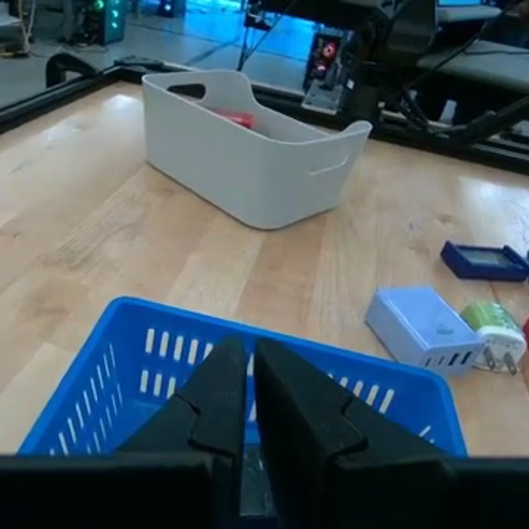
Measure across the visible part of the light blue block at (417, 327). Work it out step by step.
Physical size ~ 7.1 cm
Edge pixels: (381, 289), (461, 373)
Apparent size = sqrt((461 - 381)**2 + (373 - 289)**2) = 116 px
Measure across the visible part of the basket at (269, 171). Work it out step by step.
Physical size ~ 20.6 cm
Edge pixels: (144, 110), (343, 187)
Apparent size = sqrt((343 - 144)**2 + (187 - 110)**2) = 213 px
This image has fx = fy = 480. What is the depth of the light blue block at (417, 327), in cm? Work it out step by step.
Distance = focal length * physical size / apparent size = 480 * 7.1 / 116 = 29.4 cm
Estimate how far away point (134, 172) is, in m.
0.482
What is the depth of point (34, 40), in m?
4.610
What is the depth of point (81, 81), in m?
0.670
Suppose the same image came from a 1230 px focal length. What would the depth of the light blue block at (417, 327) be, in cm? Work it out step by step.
Distance = focal length * physical size / apparent size = 1230 * 7.1 / 116 = 75.3 cm
